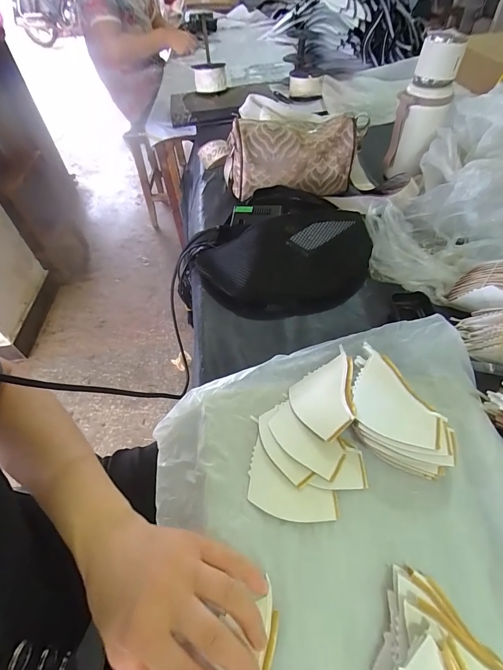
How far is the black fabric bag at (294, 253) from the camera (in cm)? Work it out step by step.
Edge pixels: (198, 253), (371, 253)
Actual span: about 25.7 cm
Span in the image = 371 - 198 = 173 px
Focal length: about 340 px
Distance from the camera = focal length * actual span / span in the image = 340 * 25.7 / 173 = 50.5 cm
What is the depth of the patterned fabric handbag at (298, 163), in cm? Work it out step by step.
Edge pixels: (225, 160), (354, 156)
Actual span: about 24.0 cm
Span in the image = sqrt((354 - 225)^2 + (160 - 156)^2) = 129 px
Distance from the camera = focal length * actual span / span in the image = 340 * 24.0 / 129 = 63.3 cm
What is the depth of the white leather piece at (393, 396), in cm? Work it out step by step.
Edge pixels: (355, 380), (440, 446)
Actual span: about 10.5 cm
Span in the image = sqrt((440 - 355)^2 + (446 - 380)^2) = 108 px
Distance from the camera = focal length * actual span / span in the image = 340 * 10.5 / 108 = 33.1 cm
